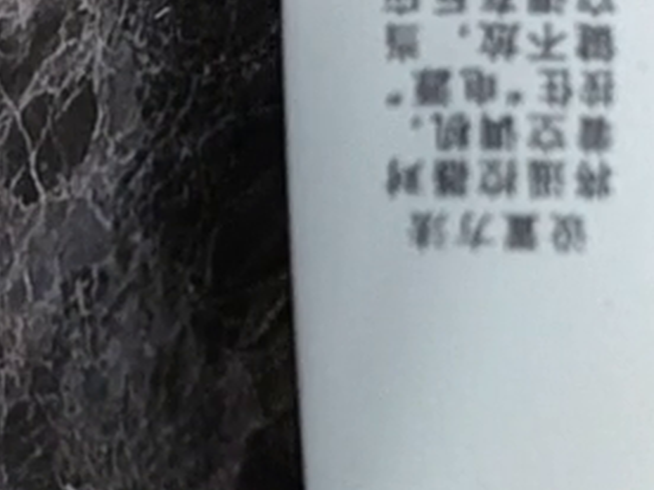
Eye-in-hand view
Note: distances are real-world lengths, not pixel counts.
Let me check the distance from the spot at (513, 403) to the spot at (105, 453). about 6.4 centimeters
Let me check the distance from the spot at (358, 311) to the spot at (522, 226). about 1.6 centimeters
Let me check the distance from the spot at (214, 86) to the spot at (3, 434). about 6.0 centimeters
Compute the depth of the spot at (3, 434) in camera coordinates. about 11.3 centimeters
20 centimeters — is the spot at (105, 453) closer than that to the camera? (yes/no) yes
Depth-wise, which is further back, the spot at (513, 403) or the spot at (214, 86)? the spot at (214, 86)
